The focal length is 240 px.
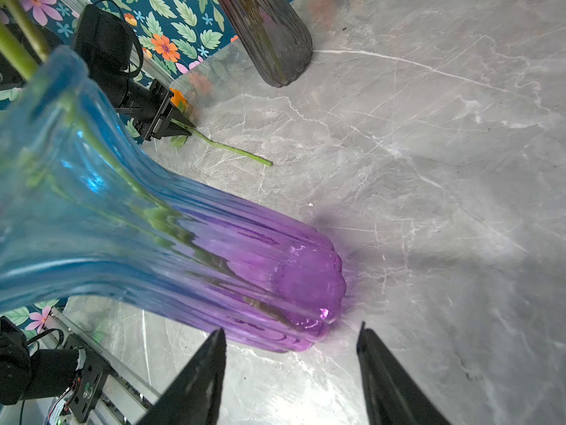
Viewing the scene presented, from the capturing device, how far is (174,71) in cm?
78.3

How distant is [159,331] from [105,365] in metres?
0.122

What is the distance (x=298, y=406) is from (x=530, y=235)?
0.213 metres

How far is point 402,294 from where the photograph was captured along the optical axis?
19.1cm

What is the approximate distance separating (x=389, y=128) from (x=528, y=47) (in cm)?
12.5

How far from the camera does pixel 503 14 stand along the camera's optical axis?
0.229 meters

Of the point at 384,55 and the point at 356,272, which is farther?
the point at 384,55

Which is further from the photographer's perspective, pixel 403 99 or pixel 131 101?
pixel 131 101

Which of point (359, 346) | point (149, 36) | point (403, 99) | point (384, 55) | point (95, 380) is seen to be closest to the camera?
point (359, 346)

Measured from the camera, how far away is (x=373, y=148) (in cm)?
25.8

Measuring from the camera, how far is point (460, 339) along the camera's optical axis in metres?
0.162

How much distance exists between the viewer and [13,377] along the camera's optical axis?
1.105 ft

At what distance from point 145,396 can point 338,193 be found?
34.2 centimetres

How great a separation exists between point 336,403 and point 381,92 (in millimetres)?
297

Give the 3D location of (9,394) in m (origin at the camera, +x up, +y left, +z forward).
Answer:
(-0.229, 0.369, 0.330)

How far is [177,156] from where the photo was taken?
1.796 feet

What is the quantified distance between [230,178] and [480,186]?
0.318 m

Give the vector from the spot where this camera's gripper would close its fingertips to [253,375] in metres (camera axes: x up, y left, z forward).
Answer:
(-0.100, 0.030, 0.141)

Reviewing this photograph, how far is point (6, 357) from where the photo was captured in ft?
1.102

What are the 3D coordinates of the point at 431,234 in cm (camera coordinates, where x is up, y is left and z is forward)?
(-1.7, -12.2, 19.5)

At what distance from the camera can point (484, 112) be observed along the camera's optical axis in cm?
20.7

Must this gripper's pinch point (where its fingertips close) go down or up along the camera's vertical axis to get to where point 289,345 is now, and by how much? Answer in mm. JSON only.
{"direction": "down", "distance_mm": 44}

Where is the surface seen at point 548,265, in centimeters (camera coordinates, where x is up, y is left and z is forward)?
(-3.2, -17.1, 15.1)

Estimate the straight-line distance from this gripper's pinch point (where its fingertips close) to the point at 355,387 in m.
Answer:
0.130

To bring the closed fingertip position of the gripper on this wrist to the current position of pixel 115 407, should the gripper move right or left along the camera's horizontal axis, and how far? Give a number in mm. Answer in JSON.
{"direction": "left", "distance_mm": 237}

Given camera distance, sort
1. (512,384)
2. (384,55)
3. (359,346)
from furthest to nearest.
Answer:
1. (384,55)
2. (512,384)
3. (359,346)

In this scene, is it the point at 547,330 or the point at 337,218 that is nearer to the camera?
the point at 547,330
